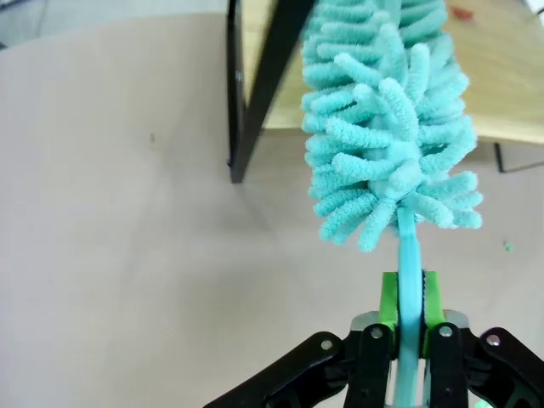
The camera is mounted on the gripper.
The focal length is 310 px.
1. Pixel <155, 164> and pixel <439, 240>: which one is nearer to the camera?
Pixel <155, 164>
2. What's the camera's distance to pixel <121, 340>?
9.9 inches
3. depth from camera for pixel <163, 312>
10.6 inches
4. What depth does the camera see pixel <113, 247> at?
10.2 inches
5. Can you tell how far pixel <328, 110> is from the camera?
5.1 inches
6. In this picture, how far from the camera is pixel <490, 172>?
15.0 inches
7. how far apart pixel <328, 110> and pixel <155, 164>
8.1 inches
